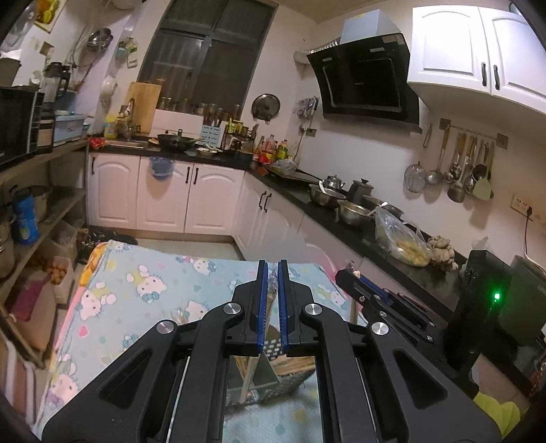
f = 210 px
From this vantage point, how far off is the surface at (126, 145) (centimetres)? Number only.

122.2

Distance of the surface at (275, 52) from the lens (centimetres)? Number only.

174.0

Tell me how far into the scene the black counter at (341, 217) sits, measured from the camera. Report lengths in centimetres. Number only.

80.0

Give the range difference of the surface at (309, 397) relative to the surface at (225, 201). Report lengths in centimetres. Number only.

-135.8

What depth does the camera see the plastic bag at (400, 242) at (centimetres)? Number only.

59.2

